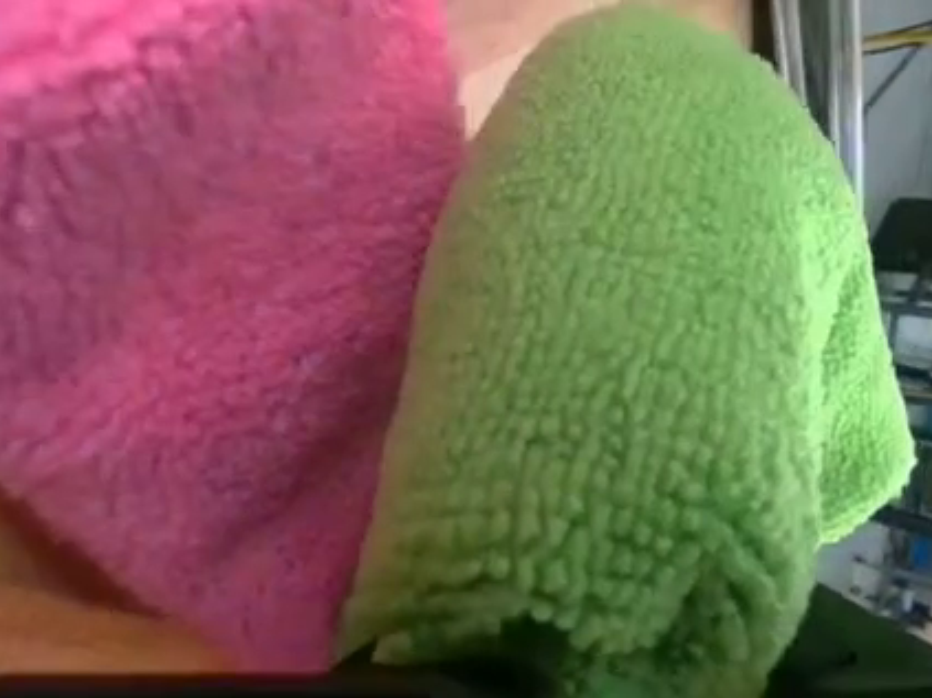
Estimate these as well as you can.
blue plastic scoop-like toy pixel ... not found
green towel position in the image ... (644, 377)
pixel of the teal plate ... not in this picture
